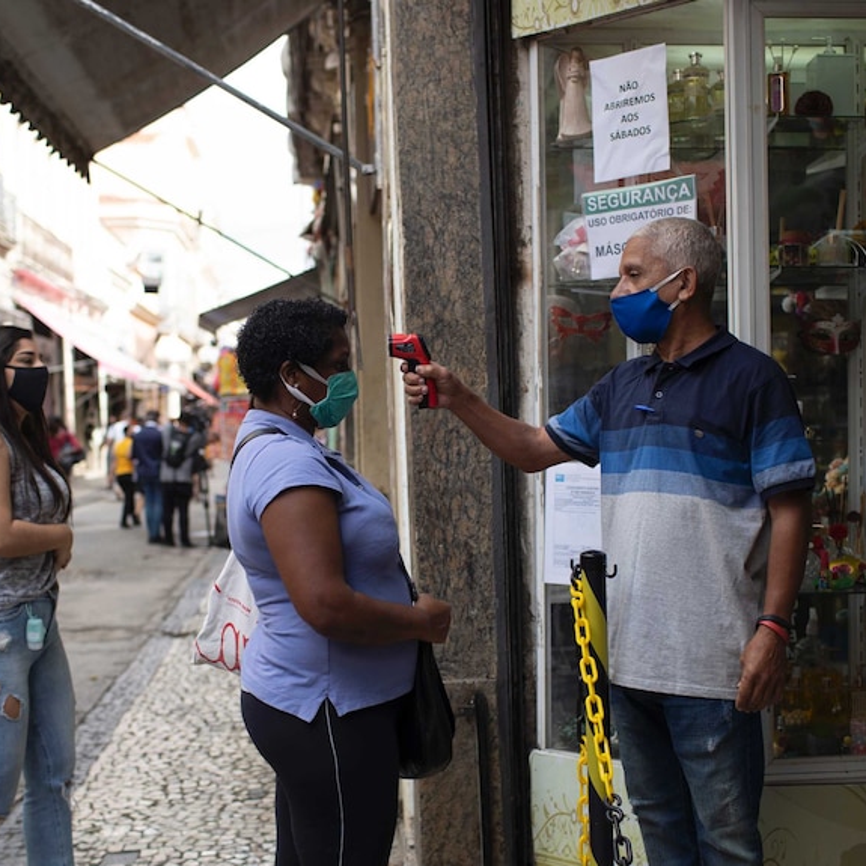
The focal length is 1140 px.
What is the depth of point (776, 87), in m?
3.445
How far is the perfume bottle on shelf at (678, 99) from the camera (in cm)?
350.0
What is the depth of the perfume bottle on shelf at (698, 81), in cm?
346.9
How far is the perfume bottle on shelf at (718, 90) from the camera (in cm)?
338.1
